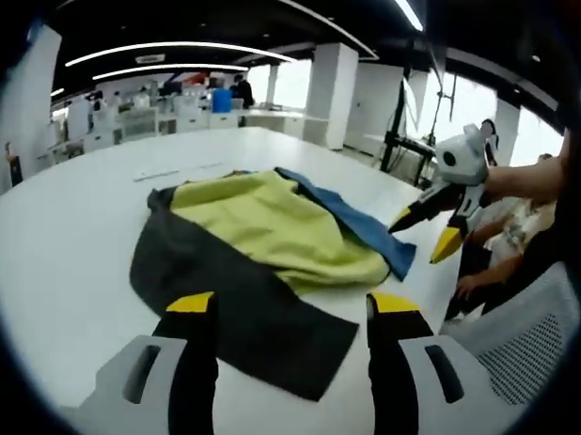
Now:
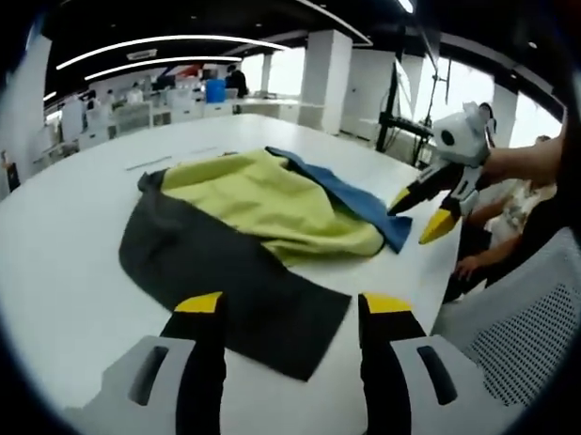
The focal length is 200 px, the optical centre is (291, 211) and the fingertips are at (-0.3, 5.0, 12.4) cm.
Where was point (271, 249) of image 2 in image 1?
[284, 279]
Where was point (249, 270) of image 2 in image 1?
[263, 299]
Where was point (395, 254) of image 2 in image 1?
[399, 282]
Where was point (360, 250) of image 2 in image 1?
[367, 279]
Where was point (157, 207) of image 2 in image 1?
[167, 227]
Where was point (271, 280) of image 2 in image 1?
[284, 309]
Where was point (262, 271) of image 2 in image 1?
[276, 301]
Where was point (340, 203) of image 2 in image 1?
[348, 230]
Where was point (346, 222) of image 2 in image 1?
[354, 251]
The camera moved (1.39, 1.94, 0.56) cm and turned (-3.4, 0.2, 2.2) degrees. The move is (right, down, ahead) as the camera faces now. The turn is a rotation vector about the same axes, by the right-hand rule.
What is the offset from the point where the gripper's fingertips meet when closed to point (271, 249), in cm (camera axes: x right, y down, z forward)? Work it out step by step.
Match in image 1: (284, 279)
Lens distortion: too large to triangulate
Depth by eye: about 18.6 cm
Right of the camera = (x - centre x) * depth / focal length = (271 - 291) * 18.6 / 200 = -1.9 cm
Down from the camera = (y - centre y) * depth / focal length = (249 - 211) * 18.6 / 200 = 3.5 cm
Offset = (right, down, depth) - fingertips = (-1.9, 3.5, 18.6) - (-0.3, 5.0, 12.4) = (-1.6, -1.5, 6.2) cm
Between the fingers? no
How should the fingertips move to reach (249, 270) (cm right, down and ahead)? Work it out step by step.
Match in image 1: (263, 299)
Lens distortion: small
Without the rotation = (263, 299) rotated by (3.4, -0.2, -2.2) degrees = (266, 286)
Parallax in x = 266 - 249 = 17 px
Pixels from centre = 266 - 291 = -25 px
Depth = (focal length * move right - pixels from centre * move ahead) / parallax = (200 * 1.39 - (-25) * 0.56) / 17 = (278 - (-14)) / 17 = 292 / 17 = 17.2 cm
Right of the camera: about -3.8 cm
Down from the camera: about 5.3 cm
Offset = (right, down, depth) - fingertips = (-3.8, 5.3, 17.2) - (-0.3, 5.0, 12.4) = (-3.5, 0.3, 4.8) cm
Between the fingers? no
